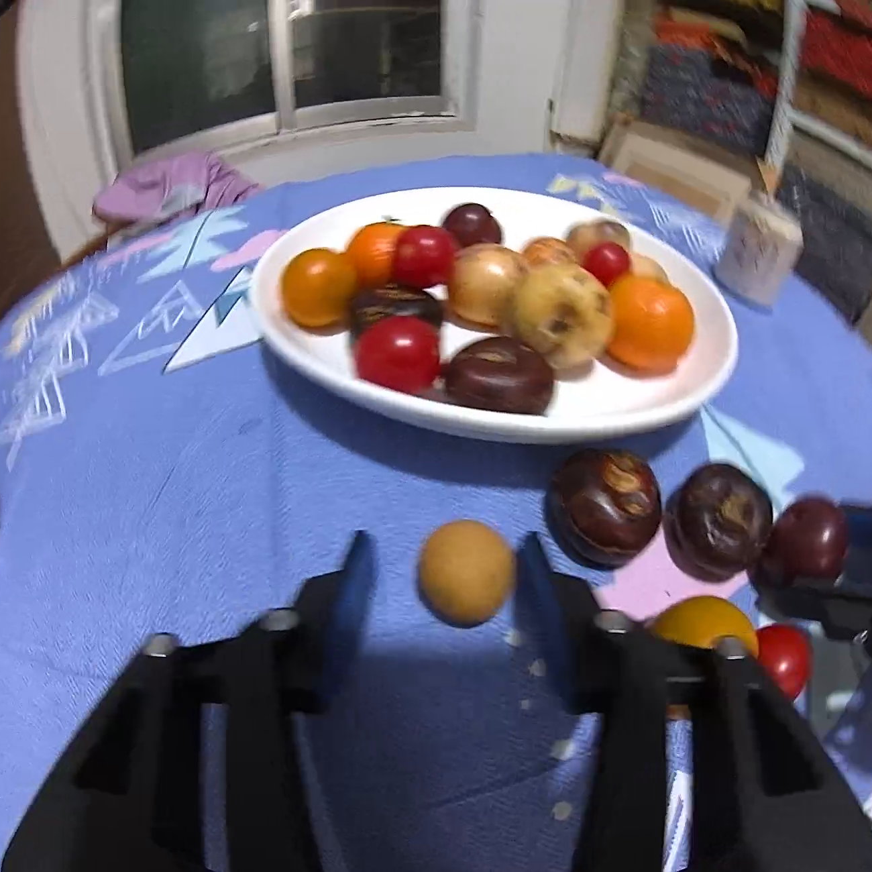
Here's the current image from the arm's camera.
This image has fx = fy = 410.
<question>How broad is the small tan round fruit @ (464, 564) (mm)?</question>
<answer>The small tan round fruit @ (464, 564) is roughly 27 millimeters across.</answer>
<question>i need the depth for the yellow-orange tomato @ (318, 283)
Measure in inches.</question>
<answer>Looking through the camera, the yellow-orange tomato @ (318, 283) is about 6.6 inches away.</answer>
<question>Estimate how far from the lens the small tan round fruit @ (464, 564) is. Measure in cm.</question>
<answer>Measured from the camera, the small tan round fruit @ (464, 564) is 10.3 centimeters away.</answer>
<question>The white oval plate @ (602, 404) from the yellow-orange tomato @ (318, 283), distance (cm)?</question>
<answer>The distance separating the white oval plate @ (602, 404) and the yellow-orange tomato @ (318, 283) is roughly 13.4 centimeters.</answer>
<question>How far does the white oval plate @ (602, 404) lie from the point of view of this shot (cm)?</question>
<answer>The camera is separated from the white oval plate @ (602, 404) by 16.6 centimeters.</answer>
